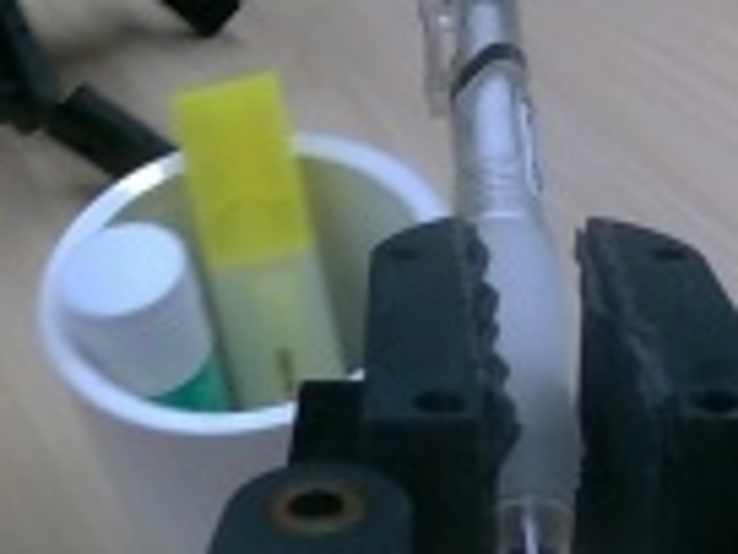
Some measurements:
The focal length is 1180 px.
(1) Estimate depth: the white-capped marker @ (x=138, y=296). In millimeters, please. Number only.
Solution: 227
(2) Which one is deeper in the image, point (x=29, y=241) or the yellow highlighter @ (x=257, y=225)?
Solution: point (x=29, y=241)
(3) Is point (x=160, y=296) nearer the camera than point (x=436, y=268), or is it the reverse?
Solution: point (x=436, y=268)
(4) Let me know the depth of the white cup @ (x=170, y=372). In millimeters, please. Number only.
Solution: 238
(5) Point (x=35, y=263): less than 960 mm from camera? True or false?
Solution: True.
